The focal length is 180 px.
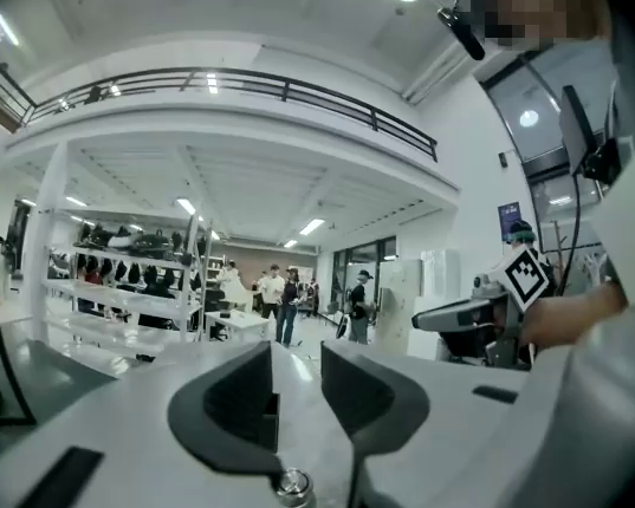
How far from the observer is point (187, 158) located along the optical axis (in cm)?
177.9

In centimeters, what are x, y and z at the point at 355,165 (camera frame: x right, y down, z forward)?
(41.7, -93.6, 179.5)

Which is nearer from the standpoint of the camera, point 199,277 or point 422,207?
point 199,277

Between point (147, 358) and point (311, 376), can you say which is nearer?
point (311, 376)

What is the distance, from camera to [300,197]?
3216 mm

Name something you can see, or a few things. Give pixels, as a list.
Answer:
- railed mezzanine [215, 83]

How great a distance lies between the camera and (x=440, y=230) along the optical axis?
2.710 metres

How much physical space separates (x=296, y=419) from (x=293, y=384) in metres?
0.191

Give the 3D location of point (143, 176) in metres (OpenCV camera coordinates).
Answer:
(-2.960, -1.378, 2.097)

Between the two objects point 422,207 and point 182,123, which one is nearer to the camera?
point 182,123

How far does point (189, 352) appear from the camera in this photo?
25.35 inches

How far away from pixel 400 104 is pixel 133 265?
498.5 centimetres

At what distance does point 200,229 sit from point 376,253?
4.049 metres

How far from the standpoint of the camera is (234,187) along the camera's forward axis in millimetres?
2814

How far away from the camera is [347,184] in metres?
2.675

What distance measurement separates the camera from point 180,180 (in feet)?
7.856

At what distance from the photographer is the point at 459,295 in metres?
2.248

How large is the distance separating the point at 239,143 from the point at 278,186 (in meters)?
1.345
